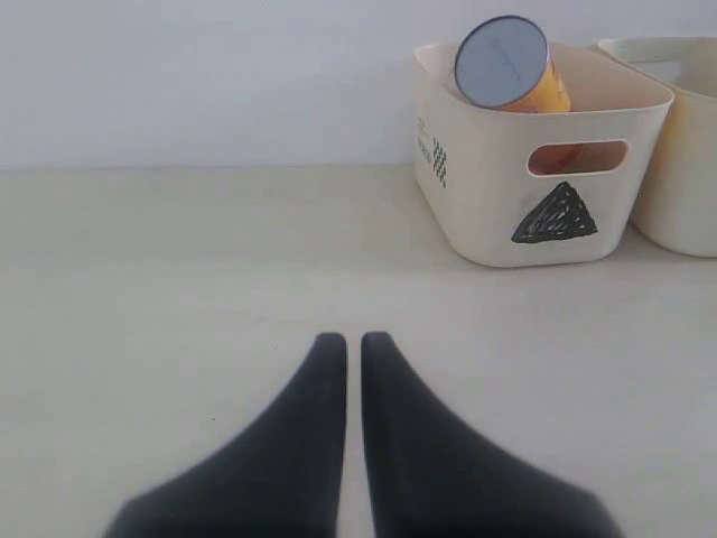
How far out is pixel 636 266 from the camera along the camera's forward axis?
1.574ft

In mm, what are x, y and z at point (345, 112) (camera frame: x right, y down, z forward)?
(-12, -148, 622)

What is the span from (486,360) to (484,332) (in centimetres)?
3.0

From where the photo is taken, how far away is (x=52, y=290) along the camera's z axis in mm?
449

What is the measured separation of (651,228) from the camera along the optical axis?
500 mm

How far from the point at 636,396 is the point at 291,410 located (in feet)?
1.101

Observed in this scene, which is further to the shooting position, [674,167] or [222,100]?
[222,100]

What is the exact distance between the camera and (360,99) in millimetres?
614

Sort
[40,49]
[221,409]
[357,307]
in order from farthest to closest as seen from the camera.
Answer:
1. [40,49]
2. [357,307]
3. [221,409]

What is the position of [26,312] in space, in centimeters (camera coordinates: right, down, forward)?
(-25.2, 5.2, 42.6)

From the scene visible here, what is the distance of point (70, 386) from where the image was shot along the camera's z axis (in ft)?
1.180

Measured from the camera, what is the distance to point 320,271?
473mm

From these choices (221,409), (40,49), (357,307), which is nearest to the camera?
(221,409)

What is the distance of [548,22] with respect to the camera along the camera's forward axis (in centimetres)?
57.4

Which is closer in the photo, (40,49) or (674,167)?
(674,167)

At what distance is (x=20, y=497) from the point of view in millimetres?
291

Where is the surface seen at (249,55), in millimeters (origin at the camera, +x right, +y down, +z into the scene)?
(-112, -198, 582)

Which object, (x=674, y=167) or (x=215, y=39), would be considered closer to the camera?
(x=674, y=167)

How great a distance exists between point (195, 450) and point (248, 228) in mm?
258

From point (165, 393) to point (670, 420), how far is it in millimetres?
311

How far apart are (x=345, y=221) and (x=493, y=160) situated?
180 millimetres

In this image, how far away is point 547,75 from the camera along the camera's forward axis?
39.9 centimetres
